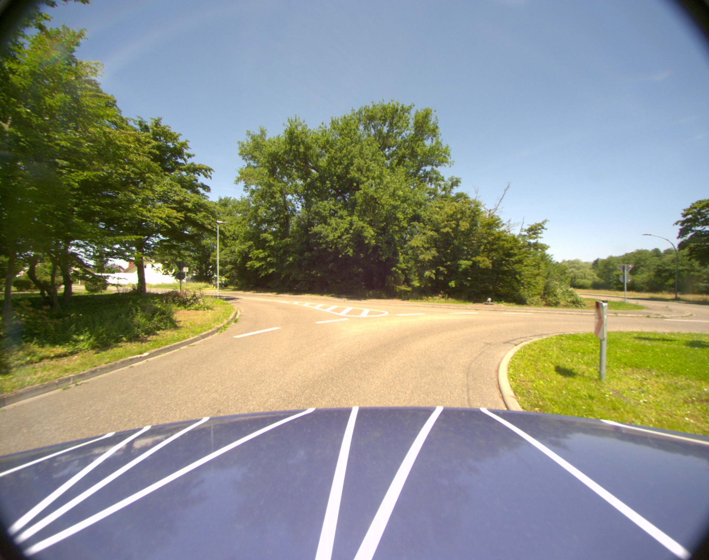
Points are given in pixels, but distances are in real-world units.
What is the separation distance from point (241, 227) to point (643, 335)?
2913 centimetres

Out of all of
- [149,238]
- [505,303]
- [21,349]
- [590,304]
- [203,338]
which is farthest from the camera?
[590,304]

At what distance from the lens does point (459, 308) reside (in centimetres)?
1555

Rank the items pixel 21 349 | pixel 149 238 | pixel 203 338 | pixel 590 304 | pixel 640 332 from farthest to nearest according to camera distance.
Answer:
pixel 590 304 → pixel 149 238 → pixel 640 332 → pixel 203 338 → pixel 21 349

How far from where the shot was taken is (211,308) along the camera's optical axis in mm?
11423

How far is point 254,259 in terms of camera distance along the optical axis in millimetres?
26642

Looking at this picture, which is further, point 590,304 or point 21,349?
point 590,304

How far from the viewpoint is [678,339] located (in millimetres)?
7002

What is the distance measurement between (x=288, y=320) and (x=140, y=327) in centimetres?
498

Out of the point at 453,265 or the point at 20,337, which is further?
the point at 453,265

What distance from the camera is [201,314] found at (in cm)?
1061

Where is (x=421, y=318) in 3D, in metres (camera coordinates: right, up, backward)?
(2.96, -1.61, -11.16)

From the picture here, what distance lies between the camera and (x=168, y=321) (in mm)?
7462

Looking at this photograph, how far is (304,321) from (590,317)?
14.5 m

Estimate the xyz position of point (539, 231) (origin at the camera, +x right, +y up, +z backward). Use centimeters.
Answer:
(1374, 384, -1865)

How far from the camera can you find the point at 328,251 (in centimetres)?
2340

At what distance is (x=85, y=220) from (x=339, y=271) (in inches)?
800

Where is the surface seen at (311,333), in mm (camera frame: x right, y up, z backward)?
(-1363, -1584, -7734)

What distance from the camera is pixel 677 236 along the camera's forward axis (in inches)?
1049

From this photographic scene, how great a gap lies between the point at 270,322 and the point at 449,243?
588 inches

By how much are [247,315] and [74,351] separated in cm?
698

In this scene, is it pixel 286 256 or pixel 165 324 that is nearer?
pixel 165 324

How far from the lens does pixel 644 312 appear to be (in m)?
14.7
